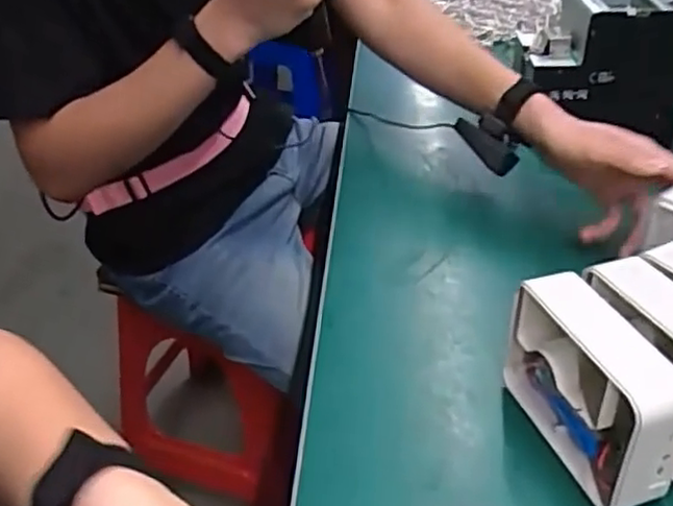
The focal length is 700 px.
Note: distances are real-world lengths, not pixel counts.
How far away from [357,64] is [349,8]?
0.07 meters

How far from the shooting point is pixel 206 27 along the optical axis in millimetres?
618

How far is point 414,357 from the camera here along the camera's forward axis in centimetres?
55.2

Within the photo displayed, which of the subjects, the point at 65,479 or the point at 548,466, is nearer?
the point at 65,479

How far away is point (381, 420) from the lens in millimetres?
506

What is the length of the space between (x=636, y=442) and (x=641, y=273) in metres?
0.13

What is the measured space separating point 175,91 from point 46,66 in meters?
0.12

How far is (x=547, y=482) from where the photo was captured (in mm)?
464

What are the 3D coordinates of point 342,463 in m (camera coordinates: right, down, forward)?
(0.004, 0.140, 0.476)

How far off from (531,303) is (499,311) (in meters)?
0.11

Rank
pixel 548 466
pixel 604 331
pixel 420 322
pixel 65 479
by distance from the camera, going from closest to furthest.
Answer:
pixel 65 479 → pixel 604 331 → pixel 548 466 → pixel 420 322

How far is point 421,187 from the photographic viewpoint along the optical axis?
801 mm

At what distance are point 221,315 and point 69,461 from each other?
580mm

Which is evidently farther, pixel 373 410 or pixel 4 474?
pixel 373 410

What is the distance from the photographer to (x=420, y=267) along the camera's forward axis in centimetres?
65.0

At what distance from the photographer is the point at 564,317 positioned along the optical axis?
0.44 meters

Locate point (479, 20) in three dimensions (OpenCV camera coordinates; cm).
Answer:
(25.2, -40.9, 120.7)

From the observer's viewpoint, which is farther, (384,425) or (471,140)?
(471,140)

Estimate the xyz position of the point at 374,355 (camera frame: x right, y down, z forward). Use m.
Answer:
(0.030, 0.080, 0.558)

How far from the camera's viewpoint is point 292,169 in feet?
3.33

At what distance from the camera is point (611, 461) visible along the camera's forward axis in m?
0.43

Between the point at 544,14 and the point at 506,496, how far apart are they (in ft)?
3.24

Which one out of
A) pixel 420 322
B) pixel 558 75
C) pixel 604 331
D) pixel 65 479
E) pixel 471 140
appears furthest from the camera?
pixel 558 75
